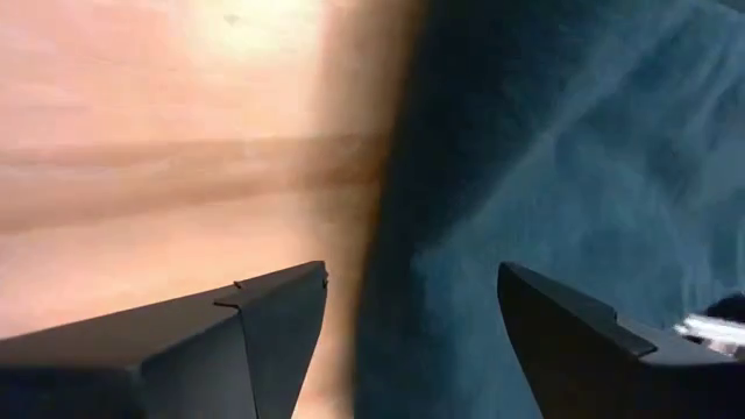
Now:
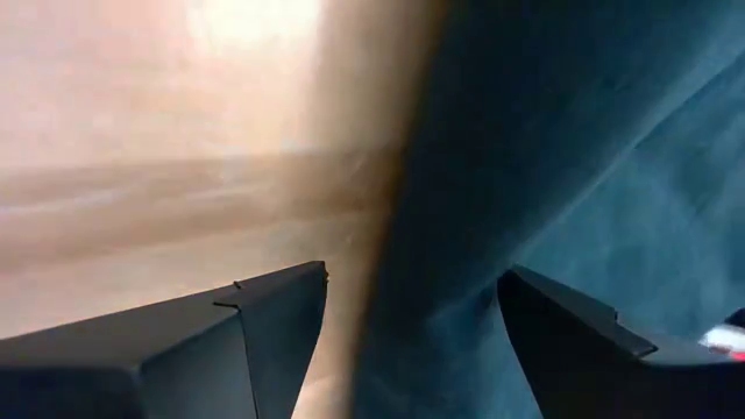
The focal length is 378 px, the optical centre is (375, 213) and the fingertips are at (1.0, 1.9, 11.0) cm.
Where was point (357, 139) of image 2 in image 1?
[355, 127]
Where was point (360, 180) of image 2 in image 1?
[357, 160]
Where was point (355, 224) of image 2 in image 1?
[354, 195]
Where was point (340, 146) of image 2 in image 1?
[340, 132]
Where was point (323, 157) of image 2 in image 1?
[325, 141]
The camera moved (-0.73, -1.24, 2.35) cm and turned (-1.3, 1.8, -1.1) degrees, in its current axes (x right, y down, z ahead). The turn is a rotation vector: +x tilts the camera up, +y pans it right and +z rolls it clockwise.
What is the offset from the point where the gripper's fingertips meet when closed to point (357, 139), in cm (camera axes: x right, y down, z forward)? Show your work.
Same point in image 1: (355, 127)
Lens distortion: small
Corrected for the turn = (355, 127) rotated by (1.3, -1.8, 1.1) degrees = (345, 117)
Shift in y = 117 − 139 = -22 px
Pixels from centre = 117 − 213 = -96 px
Depth = (focal length × move down − pixels from centre × move ahead) ÷ shift = (378 × (-1.24) − (-96) × 2.35) ÷ (-22) = (-468.72 − (-225.6)) ÷ (-22) = -243.12 ÷ (-22) = 11.1 cm
Right of the camera = (x − centre x) × depth ÷ focal length = (357 − 375) × 11.1 ÷ 378 = -0.5 cm
Down from the camera = (y − centre y) × depth ÷ focal length = (139 − 213) × 11.1 ÷ 378 = -2.2 cm
From the fingertips = (right, down, depth) − fingertips = (-0.5, -2.2, 11.1) − (1.0, 1.9, 11.0) = (-1.5, -4.1, 0.1) cm
Between the fingers? no
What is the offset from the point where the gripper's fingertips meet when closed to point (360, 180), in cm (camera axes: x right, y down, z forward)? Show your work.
Same point in image 1: (357, 160)
Lens distortion: small
Corrected for the turn = (357, 160) rotated by (1.3, -1.8, 1.1) degrees = (346, 151)
Shift in y = 151 − 180 = -29 px
Pixels from centre = 151 − 213 = -62 px
Depth = (focal length × move down − pixels from centre × move ahead) ÷ shift = (378 × (-1.24) − (-62) × 2.35) ÷ (-29) = (-468.72 − (-145.7)) ÷ (-29) = -323.02 ÷ (-29) = 11.1 cm
Right of the camera = (x − centre x) × depth ÷ focal length = (360 − 375) × 11.1 ÷ 378 = -0.4 cm
Down from the camera = (y − centre y) × depth ÷ focal length = (180 − 213) × 11.1 ÷ 378 = -1.0 cm
From the fingertips = (right, down, depth) − fingertips = (-0.4, -1.0, 11.1) − (1.0, 1.9, 11.0) = (-1.4, -2.9, 0.1) cm
Between the fingers? no
